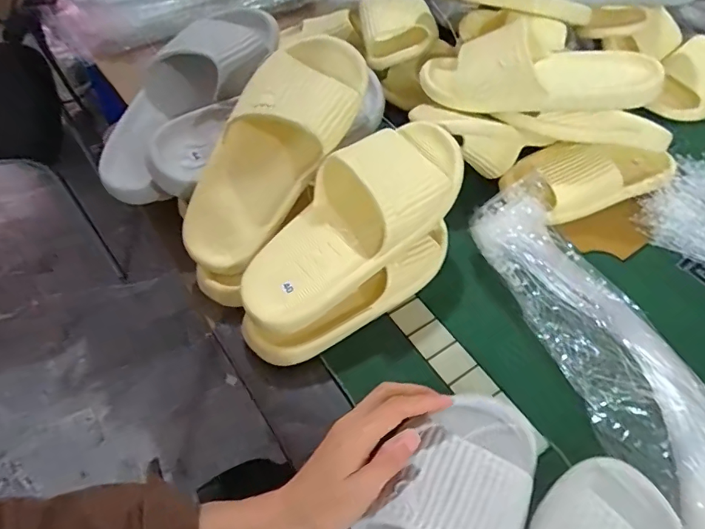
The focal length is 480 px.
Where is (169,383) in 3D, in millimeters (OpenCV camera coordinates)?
(-460, 300, 1216)

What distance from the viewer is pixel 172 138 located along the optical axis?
0.511 m

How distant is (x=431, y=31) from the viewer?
67.1 centimetres

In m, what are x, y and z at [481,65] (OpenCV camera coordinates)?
(0.154, -0.238, 0.579)

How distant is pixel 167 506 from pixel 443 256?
0.349 meters

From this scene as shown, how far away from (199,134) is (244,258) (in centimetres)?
15.1

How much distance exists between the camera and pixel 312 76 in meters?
0.469

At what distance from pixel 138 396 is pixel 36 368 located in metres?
0.300

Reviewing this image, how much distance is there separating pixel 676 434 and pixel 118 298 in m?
1.312

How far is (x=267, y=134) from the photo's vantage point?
0.462 m

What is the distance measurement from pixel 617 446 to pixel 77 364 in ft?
4.208

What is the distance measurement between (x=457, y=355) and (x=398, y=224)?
0.479ft

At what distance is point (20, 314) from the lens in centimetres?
130.5

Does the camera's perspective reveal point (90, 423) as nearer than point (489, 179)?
No

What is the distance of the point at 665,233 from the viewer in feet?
1.908

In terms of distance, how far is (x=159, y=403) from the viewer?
3.893 feet

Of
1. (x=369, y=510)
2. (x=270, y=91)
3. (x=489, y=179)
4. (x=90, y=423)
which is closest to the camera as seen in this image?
(x=369, y=510)

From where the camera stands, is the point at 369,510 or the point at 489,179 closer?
the point at 369,510

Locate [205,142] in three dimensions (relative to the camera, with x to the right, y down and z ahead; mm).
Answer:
(-160, -133, 527)

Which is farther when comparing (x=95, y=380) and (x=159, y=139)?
(x=95, y=380)

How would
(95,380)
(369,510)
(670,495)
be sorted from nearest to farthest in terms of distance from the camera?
1. (369,510)
2. (670,495)
3. (95,380)

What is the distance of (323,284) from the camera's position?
44.1 centimetres

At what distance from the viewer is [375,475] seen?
346 mm
